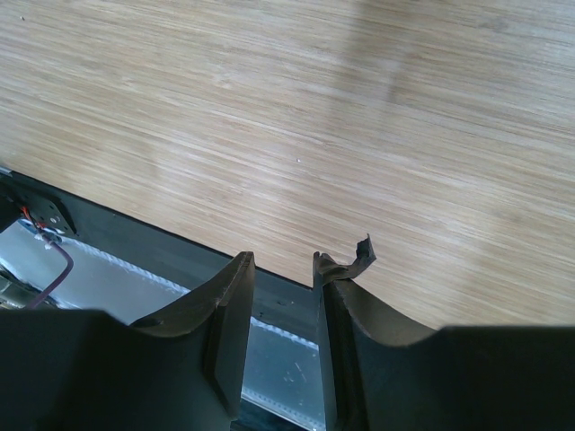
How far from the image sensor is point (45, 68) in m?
0.259

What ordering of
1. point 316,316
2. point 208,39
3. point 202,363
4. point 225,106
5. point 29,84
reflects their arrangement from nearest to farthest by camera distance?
point 202,363 < point 208,39 < point 225,106 < point 29,84 < point 316,316

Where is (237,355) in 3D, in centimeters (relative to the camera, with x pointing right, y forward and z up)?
(-1.5, 10.2, -4.1)

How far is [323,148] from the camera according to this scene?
0.211 meters

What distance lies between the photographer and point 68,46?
23.3 centimetres

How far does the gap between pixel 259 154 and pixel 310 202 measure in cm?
4.9

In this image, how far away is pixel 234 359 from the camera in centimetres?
9.7

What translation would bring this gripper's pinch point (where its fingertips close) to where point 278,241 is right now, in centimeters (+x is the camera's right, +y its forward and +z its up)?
(-0.6, 15.1, -0.5)

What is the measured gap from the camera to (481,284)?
0.240 meters

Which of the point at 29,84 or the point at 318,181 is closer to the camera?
the point at 318,181

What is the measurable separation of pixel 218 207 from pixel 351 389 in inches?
9.75

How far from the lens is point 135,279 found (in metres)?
0.502

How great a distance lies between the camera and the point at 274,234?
29.5cm

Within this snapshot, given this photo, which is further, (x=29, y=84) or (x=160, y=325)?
(x=29, y=84)

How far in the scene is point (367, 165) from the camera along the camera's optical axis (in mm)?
207

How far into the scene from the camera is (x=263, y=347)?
1.598 ft

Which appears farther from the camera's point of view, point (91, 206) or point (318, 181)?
point (91, 206)

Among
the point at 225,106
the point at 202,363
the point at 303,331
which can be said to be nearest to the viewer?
the point at 202,363

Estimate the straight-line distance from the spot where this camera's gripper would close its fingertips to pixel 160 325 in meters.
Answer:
0.084

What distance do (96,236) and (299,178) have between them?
0.331 m

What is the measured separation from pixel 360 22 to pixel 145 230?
31.0cm

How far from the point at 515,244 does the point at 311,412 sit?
0.553 metres

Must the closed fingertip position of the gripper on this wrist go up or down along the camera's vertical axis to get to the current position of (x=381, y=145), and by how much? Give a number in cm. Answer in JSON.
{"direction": "up", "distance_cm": 5.7}

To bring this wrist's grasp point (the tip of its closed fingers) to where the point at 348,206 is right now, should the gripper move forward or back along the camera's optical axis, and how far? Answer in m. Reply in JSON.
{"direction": "forward", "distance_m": 0.088}

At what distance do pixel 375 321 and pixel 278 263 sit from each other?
249 millimetres

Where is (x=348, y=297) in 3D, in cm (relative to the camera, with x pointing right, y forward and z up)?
(1.6, 9.4, -2.2)

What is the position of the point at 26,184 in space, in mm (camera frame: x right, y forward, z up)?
(-314, 417, 37)
